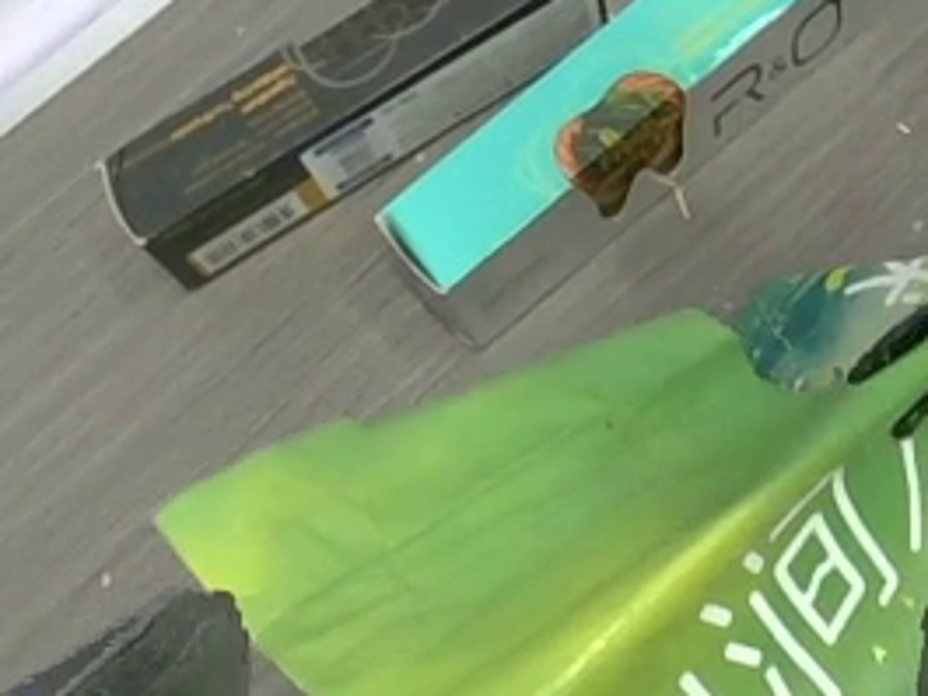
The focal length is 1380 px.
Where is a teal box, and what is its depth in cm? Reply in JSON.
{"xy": [625, 103], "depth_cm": 45.2}
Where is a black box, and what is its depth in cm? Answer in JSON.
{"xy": [365, 85], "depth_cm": 47.3}
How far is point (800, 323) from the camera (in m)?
0.332
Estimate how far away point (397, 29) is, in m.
0.478
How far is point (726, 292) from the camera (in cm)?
47.4
